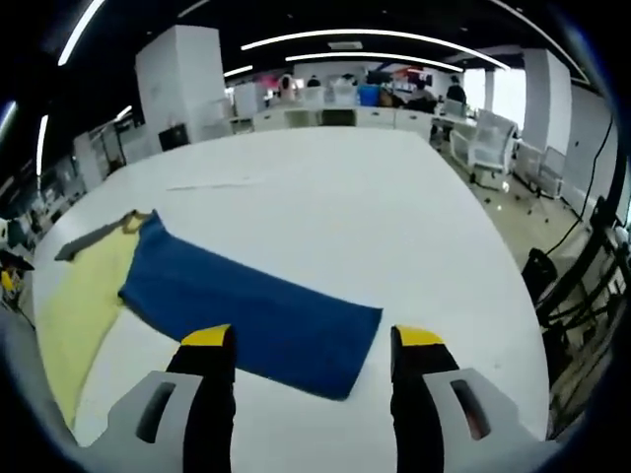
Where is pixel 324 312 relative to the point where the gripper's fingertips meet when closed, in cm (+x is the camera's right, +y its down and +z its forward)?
(0.0, 1.2, 5.1)

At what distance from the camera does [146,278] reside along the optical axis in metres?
0.22

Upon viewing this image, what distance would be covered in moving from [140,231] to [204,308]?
0.27 metres

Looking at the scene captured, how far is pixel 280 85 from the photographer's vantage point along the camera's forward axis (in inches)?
145.40

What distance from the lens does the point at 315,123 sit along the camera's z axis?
9.913ft

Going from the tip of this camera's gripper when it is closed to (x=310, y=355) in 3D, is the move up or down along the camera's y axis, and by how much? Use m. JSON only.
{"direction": "down", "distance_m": 0.038}

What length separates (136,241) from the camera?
0.946 ft

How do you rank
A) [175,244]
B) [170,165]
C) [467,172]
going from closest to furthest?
[175,244]
[170,165]
[467,172]

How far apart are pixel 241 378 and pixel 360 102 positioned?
244.2 cm

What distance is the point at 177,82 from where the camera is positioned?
5.914 ft

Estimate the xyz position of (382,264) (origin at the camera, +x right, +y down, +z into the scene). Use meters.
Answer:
(0.076, 0.029, 0.218)

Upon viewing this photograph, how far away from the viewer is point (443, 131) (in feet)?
9.54

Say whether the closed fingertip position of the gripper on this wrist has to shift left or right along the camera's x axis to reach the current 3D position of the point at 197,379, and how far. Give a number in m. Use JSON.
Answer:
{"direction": "left", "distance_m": 0.054}

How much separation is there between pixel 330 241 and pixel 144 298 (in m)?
0.25

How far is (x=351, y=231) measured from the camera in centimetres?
26.7

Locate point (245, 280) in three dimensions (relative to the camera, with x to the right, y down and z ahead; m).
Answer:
(-0.071, 0.046, 0.215)

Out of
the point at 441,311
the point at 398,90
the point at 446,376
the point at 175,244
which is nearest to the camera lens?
the point at 446,376

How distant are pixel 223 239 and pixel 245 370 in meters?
0.19

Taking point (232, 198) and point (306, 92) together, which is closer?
point (232, 198)

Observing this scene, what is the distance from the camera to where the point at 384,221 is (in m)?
0.28

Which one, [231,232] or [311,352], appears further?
[231,232]

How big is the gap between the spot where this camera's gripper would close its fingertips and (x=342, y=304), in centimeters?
6.0

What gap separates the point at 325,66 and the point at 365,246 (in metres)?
8.50

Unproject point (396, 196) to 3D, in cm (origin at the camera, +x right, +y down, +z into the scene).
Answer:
(14.4, -6.9, 32.9)

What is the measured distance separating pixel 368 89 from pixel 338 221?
2188 mm

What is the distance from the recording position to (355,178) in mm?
391
